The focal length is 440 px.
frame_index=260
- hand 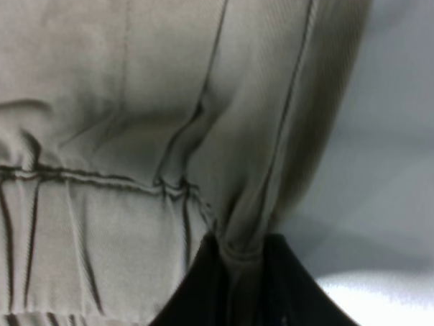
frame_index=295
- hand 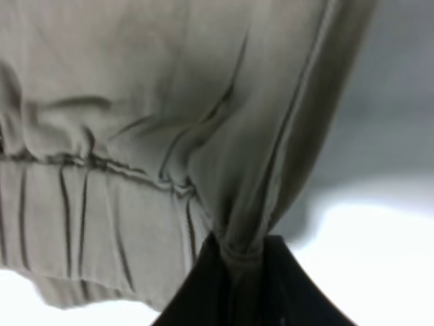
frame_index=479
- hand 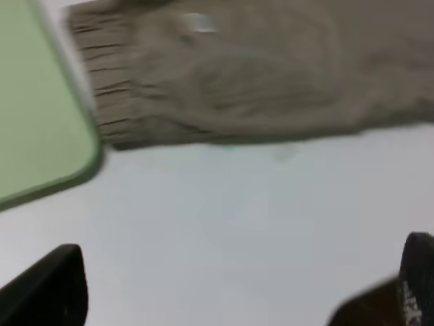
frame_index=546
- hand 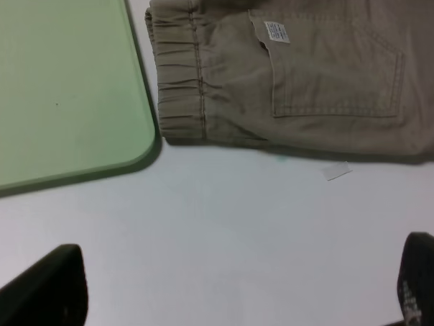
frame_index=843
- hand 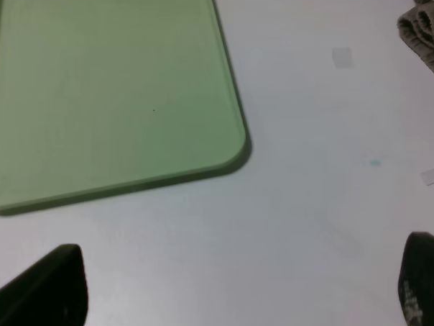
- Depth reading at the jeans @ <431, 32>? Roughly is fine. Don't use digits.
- Forty-one centimetres.
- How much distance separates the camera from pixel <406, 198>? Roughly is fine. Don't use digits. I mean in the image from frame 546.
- Thirty-eight centimetres.
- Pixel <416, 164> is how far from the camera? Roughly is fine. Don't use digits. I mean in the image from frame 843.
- Thirty-seven centimetres.
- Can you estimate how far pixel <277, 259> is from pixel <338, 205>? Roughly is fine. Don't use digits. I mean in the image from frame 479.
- Seven centimetres.
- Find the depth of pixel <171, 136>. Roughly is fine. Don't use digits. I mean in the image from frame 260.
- Fourteen centimetres.
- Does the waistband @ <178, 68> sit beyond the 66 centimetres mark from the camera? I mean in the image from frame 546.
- No.
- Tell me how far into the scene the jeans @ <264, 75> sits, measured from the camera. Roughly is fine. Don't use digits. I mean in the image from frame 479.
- Forty centimetres.
